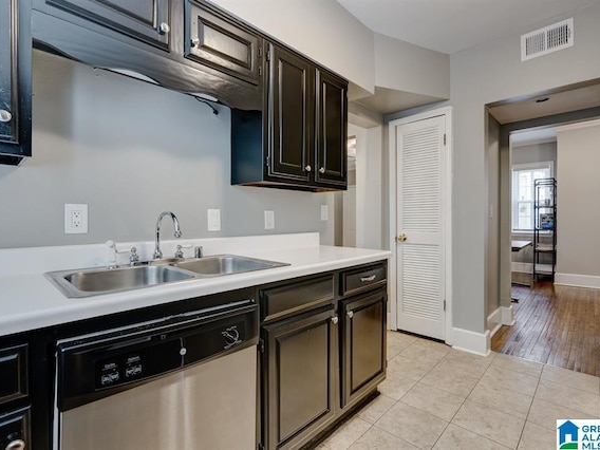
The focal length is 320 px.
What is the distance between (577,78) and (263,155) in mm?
2379

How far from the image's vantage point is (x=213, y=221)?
6.23 feet

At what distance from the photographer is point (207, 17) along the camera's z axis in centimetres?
147

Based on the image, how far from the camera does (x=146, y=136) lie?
1610 millimetres

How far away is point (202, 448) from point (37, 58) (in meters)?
1.64

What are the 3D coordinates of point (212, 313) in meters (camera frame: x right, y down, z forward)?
(-0.31, 0.31, 1.13)

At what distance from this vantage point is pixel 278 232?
2.30 meters

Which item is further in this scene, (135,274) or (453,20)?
(453,20)

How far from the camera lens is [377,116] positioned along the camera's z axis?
3271 millimetres

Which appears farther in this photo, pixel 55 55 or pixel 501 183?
pixel 501 183

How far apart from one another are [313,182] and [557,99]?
2.51 metres

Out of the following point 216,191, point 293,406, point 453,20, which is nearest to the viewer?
point 293,406

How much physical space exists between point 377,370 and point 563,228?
544 cm

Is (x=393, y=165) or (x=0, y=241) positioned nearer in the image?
(x=0, y=241)

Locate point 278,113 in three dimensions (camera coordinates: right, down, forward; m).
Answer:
(-0.12, -0.63, 1.81)

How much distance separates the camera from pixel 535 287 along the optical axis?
5358 millimetres

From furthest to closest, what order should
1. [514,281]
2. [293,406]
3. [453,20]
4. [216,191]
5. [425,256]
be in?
1. [514,281]
2. [425,256]
3. [453,20]
4. [216,191]
5. [293,406]

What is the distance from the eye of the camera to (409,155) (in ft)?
10.5

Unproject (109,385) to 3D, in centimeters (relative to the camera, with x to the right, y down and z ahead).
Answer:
(-54, 45, 90)

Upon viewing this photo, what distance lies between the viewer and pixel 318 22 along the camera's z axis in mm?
2032

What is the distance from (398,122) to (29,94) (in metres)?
2.98

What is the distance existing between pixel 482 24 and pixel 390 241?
1.98 metres

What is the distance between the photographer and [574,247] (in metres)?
5.45
